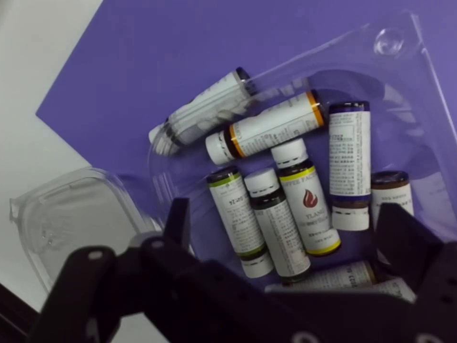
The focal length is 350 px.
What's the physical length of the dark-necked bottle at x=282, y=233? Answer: 7.8 centimeters
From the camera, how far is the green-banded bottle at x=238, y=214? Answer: 23.7 centimeters
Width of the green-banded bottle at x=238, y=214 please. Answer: 2.2 centimeters
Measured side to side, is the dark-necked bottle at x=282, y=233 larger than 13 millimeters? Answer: Yes
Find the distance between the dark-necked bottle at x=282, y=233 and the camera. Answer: 23.2 centimeters
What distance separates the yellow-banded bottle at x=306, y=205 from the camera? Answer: 22.4 centimeters
